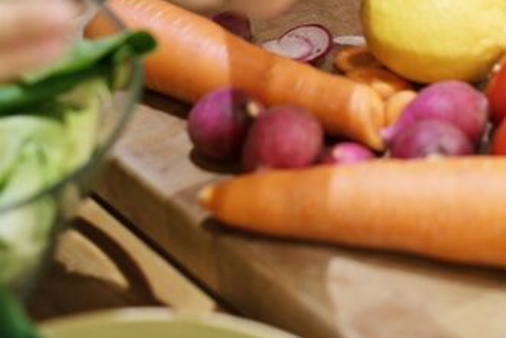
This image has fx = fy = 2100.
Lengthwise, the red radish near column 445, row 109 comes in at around 2.1 in.
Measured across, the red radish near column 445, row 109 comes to 1.3 in.
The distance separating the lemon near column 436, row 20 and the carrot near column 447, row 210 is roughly 5.6 in.
